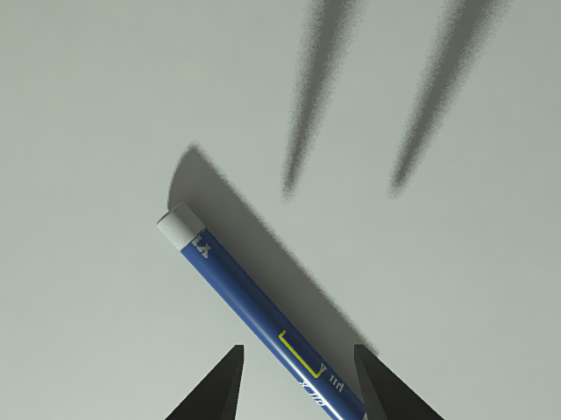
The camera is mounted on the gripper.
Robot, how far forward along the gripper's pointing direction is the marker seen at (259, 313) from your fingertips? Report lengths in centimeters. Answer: 1.6 centimeters from the fingertips.
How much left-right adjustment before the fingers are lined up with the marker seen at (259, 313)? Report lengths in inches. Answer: It's 0.6 inches left.
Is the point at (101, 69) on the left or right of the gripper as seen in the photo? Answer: Going by the photo, left.
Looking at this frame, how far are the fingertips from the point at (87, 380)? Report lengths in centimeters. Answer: That's about 10.0 centimeters.
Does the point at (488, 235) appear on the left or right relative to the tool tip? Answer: Looks like right.
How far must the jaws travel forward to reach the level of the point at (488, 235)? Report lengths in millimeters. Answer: 32 millimeters from the fingertips.
